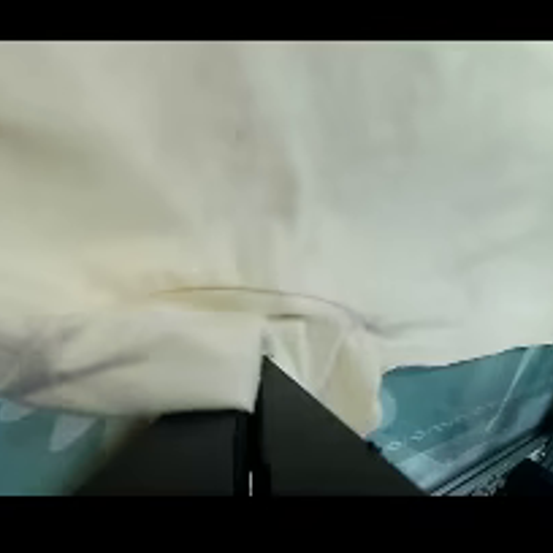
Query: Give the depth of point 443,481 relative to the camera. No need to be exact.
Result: 0.49 m
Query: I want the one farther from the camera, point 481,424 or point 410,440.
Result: Point 481,424
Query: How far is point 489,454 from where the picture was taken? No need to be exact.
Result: 0.56 m
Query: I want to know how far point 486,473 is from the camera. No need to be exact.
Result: 0.57 m
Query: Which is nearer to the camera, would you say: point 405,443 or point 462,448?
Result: Point 405,443
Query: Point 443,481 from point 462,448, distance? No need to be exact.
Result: 0.03 m
